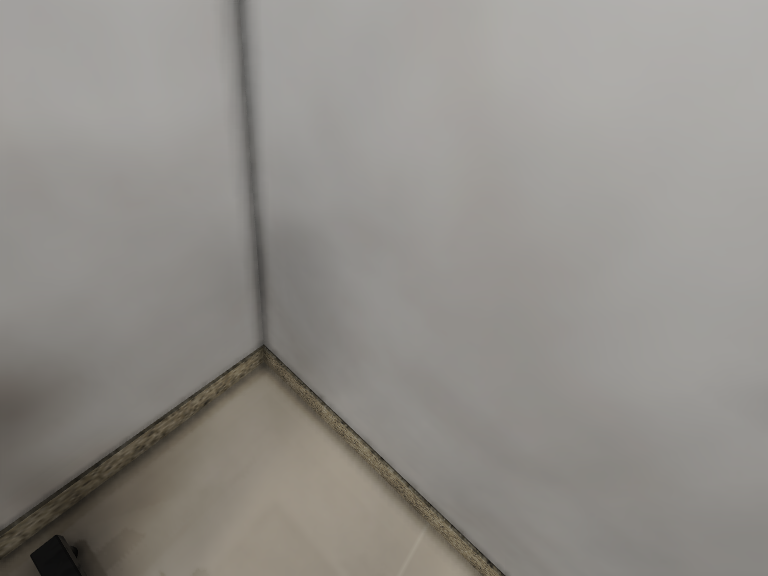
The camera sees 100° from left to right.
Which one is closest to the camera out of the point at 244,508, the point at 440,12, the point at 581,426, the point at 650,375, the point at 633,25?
the point at 633,25

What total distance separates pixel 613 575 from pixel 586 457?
0.276m

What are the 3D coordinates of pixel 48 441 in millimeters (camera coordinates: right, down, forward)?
(-625, 286, 604)

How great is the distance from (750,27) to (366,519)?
1062 mm

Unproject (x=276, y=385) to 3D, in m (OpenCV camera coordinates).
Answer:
(-0.347, 0.315, 1.048)

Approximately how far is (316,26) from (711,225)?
0.434 metres

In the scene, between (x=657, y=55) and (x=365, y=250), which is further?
(x=365, y=250)

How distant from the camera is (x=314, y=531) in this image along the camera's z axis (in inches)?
32.51

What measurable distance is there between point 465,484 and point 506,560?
24.2 centimetres

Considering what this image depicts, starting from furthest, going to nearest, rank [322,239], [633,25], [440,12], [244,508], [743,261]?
1. [244,508]
2. [322,239]
3. [440,12]
4. [743,261]
5. [633,25]

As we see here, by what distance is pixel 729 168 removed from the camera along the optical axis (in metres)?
0.230

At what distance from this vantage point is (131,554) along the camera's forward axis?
28.52 inches

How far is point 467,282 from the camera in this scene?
1.382ft

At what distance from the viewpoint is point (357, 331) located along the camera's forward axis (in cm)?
64.8

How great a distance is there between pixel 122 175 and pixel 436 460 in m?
0.759

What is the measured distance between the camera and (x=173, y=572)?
0.721 metres

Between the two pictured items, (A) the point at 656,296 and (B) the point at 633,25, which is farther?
(A) the point at 656,296

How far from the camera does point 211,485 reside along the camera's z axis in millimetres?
839

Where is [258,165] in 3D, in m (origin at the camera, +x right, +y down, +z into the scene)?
(-0.223, -0.218, 0.576)

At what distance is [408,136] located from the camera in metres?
0.371

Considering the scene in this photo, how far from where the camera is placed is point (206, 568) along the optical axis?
737mm

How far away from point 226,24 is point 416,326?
1.629 feet

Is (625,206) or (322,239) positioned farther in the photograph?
(322,239)
